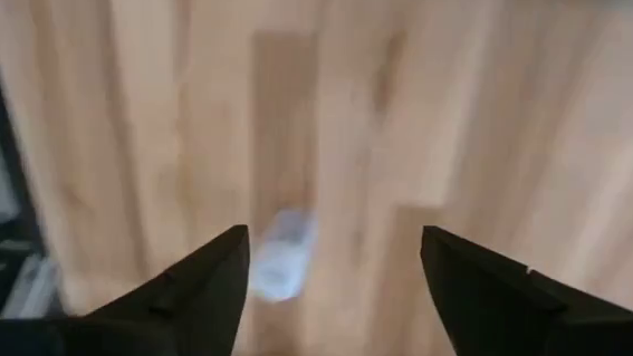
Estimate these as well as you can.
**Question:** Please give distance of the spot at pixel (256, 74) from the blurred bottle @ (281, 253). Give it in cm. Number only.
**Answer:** 11.8

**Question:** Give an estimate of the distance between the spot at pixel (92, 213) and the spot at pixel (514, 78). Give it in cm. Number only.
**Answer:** 32.1

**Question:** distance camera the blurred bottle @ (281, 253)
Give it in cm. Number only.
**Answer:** 24.1

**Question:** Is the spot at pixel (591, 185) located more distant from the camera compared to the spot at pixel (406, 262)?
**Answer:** No

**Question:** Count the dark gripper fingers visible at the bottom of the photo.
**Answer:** Two fingers.

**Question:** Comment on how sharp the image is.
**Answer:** The image is quite blurry, with the wooden surface and the pale object out of focus or smeared by motion.

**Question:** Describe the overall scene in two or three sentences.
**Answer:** The view looks down on a light wooden surface made of planks or strips in varying tan shades. A small, pale, translucent object lies on it near the left gripper finger, and two dark fingers reach in from the bottom of the frame. Some dark and grey shapes are visible along the left edge.

